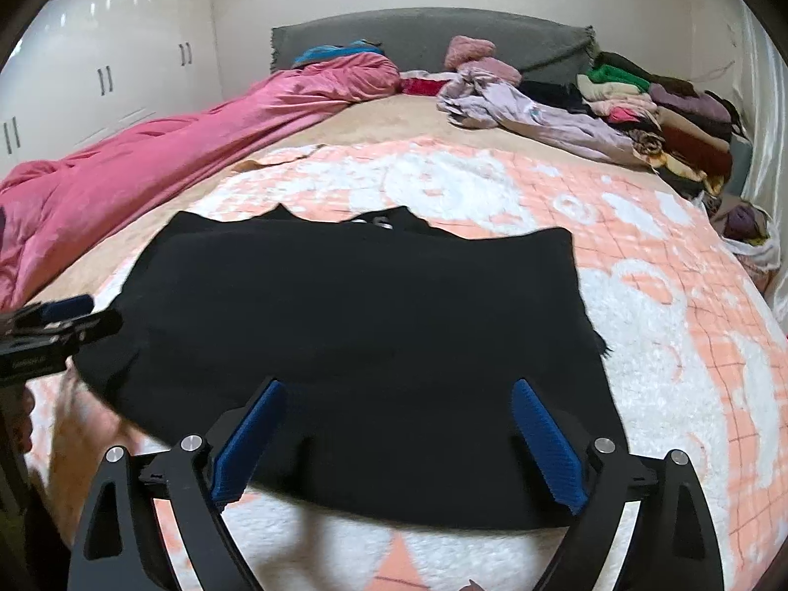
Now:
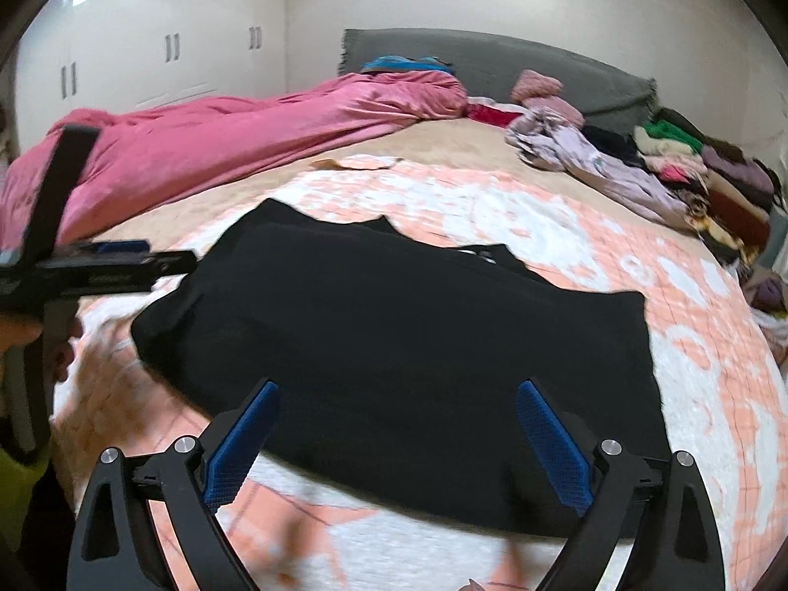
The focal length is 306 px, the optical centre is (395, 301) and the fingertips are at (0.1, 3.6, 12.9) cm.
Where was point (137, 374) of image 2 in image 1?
[97, 413]
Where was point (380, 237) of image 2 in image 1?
[279, 225]
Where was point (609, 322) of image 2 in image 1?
[528, 267]
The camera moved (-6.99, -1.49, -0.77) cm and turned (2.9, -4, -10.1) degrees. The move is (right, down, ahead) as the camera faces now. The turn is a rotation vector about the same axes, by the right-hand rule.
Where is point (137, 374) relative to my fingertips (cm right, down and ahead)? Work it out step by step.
In image 1: (97, 413)
Lens distortion: too large to triangulate
Estimated depth ≈ 17.6 cm
Right of the camera ≈ -20.8 cm
Down from the camera ≈ 6.0 cm
From the fingertips = (right, down, depth) − fingertips = (-20.8, 6.0, 17.6) − (0.1, 3.6, 12.9) = (-20.9, 2.4, 4.7) cm
Between the fingers? no
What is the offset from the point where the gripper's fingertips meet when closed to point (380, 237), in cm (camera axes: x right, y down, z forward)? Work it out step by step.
In image 1: (279, 225)
Lens distortion: too large to triangulate
Estimated depth ≈ 29.6 cm
Right of the camera = (x − centre x) × depth / focal length = (380 − 395) × 29.6 / 306 = -1.5 cm
Down from the camera = (y − centre y) × depth / focal length = (237 − 301) × 29.6 / 306 = -6.2 cm
From the fingertips = (right, down, depth) − fingertips = (-1.5, -6.2, 29.6) − (0.1, 3.6, 12.9) = (-1.6, -9.8, 16.7) cm
Between the fingers? no
